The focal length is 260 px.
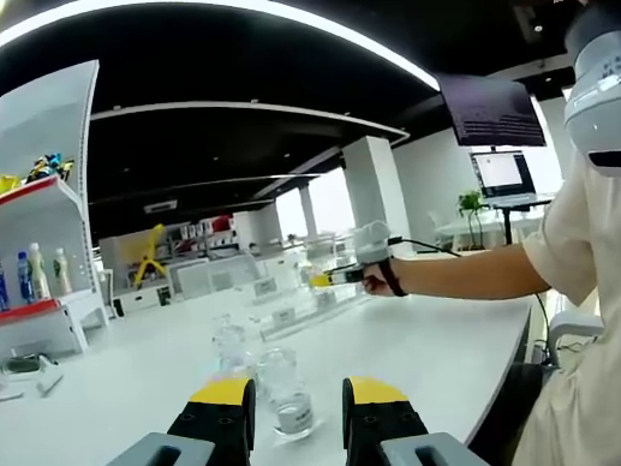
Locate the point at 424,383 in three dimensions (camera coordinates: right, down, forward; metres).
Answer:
(0.133, 0.167, 0.231)

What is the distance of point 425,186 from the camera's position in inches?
201.10

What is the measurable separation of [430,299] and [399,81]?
12.332 ft

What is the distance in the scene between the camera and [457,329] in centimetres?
33.4

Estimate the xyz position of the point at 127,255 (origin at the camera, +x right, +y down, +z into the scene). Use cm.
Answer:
(-433.3, 43.3, 491.2)

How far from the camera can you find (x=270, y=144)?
14.699 feet

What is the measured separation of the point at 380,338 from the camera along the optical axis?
384 mm

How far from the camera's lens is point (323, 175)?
18.936 ft

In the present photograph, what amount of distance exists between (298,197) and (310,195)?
293mm

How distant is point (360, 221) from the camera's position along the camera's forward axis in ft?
16.793

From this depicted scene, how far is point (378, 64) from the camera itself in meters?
2.747

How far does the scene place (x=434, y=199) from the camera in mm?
4991

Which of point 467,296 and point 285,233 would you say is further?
point 285,233

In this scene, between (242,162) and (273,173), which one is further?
(273,173)

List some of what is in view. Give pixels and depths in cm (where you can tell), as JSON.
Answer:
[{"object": "white table", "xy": [121, 407], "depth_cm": 22.9}, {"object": "clear glass reagent bottle", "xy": [287, 399]}, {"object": "clear acrylic reagent rack", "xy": [303, 303]}]

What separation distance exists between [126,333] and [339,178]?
17.567ft

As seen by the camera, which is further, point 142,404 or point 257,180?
point 257,180

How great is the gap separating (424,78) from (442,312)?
3.223m
